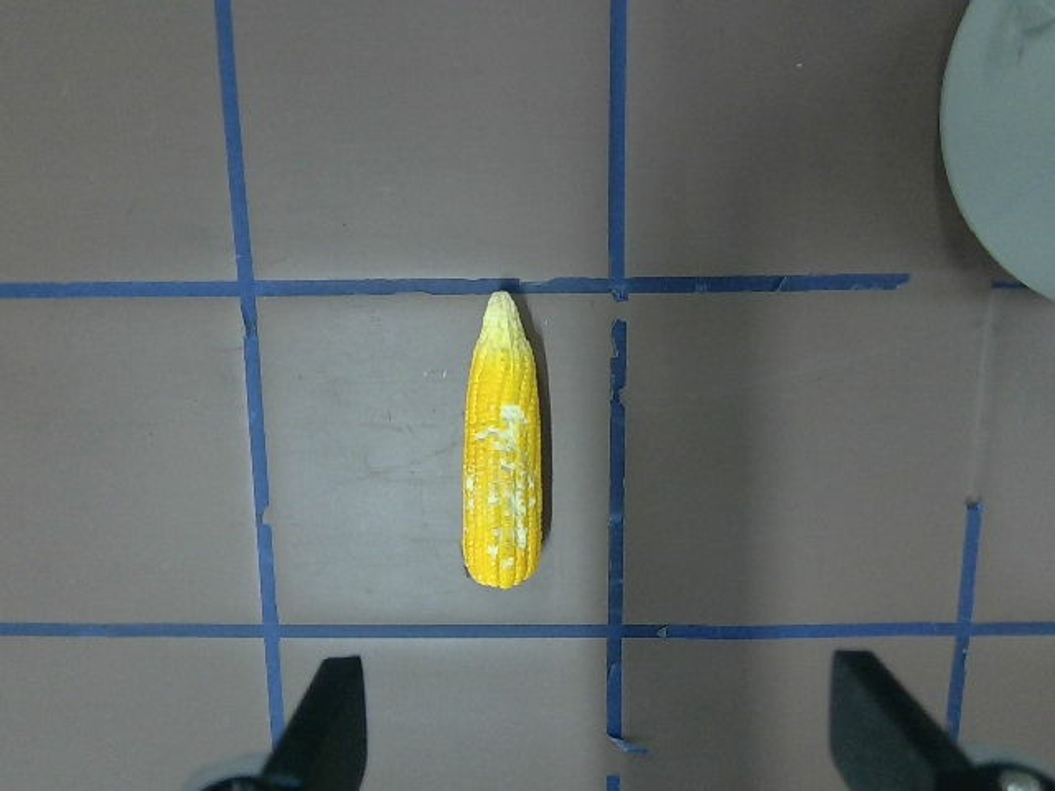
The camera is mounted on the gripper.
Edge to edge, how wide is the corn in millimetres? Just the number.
46

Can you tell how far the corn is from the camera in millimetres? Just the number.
461

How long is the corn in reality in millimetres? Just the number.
186

